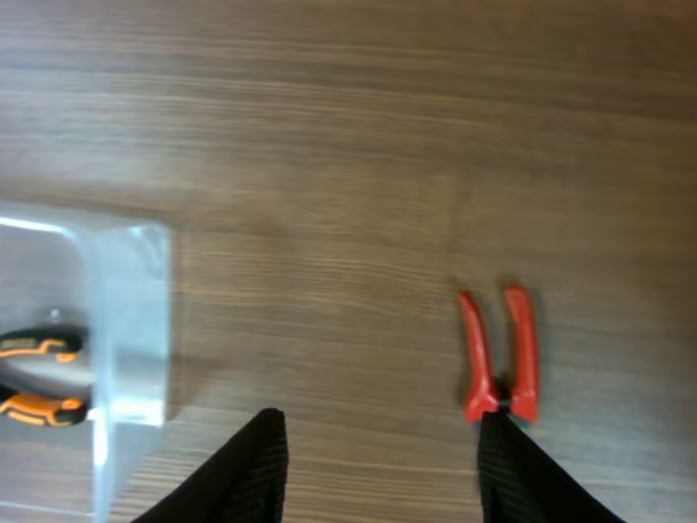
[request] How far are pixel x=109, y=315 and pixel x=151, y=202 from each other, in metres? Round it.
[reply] I'd say 0.09 metres.
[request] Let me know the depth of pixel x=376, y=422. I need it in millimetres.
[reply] Around 348 millimetres.
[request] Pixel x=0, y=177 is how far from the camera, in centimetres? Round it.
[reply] Close to 34 centimetres.
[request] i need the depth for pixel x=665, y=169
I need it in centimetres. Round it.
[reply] About 29 centimetres.
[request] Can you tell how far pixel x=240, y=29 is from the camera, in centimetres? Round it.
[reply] Looks like 30 centimetres.
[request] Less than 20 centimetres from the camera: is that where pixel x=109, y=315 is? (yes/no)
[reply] no
